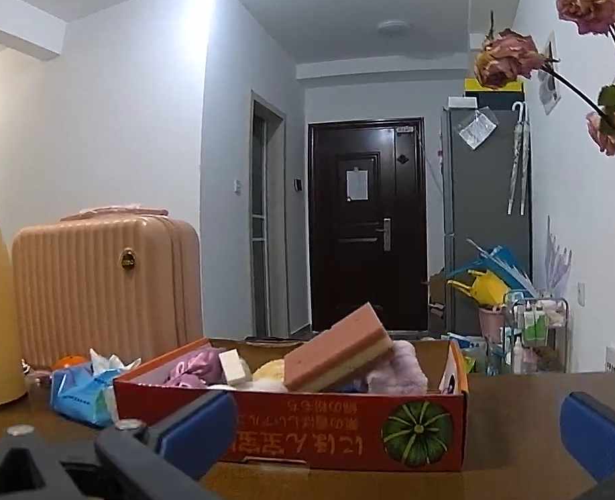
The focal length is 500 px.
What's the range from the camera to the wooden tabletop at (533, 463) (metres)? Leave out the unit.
0.37
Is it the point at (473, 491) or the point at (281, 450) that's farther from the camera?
point at (281, 450)
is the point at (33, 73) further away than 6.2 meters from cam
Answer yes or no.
no
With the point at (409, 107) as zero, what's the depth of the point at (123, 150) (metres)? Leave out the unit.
-1.64
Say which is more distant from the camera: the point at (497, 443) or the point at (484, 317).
point at (484, 317)
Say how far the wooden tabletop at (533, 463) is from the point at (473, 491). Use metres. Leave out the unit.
0.07
